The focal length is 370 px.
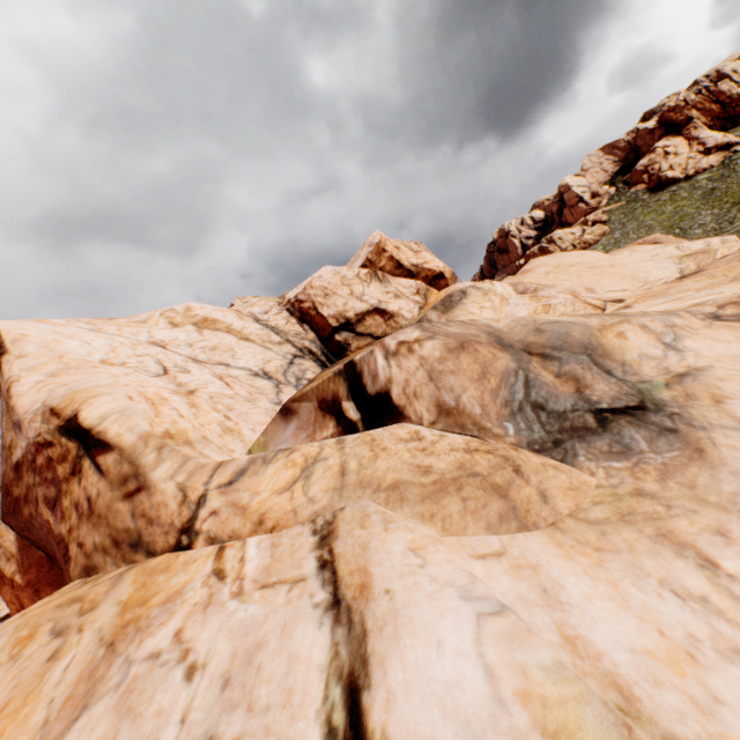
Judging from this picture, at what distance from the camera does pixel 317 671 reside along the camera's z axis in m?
3.85

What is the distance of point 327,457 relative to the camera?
7742 millimetres

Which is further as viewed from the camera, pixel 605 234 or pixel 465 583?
pixel 605 234

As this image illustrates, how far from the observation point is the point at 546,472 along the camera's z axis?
7207mm

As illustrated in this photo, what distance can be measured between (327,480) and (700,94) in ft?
304

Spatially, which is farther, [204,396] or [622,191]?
[622,191]

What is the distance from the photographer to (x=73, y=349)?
38.9 feet

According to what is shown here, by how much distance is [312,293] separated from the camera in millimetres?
21750

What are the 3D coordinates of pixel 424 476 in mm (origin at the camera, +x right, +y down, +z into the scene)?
(1072, 2087, 7219)

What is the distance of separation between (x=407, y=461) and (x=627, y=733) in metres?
4.61

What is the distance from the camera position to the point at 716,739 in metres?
3.54

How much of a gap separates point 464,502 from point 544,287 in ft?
43.2

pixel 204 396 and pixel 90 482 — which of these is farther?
pixel 204 396

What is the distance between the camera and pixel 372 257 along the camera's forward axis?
24.8 meters

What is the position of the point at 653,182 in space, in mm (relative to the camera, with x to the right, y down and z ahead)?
(48956, -32405, 63812)

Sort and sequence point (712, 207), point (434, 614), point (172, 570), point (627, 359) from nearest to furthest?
point (434, 614) < point (172, 570) < point (627, 359) < point (712, 207)

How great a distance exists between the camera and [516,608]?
5.09 m

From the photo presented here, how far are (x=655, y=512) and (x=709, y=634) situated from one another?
6.61ft

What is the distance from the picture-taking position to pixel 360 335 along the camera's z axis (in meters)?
20.5

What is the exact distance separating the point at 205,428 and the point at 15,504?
16.9 ft

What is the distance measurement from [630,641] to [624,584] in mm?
970

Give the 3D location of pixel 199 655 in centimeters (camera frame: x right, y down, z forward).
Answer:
(-207, 346, 449)

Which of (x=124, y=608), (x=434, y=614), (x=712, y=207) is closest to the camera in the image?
(x=434, y=614)
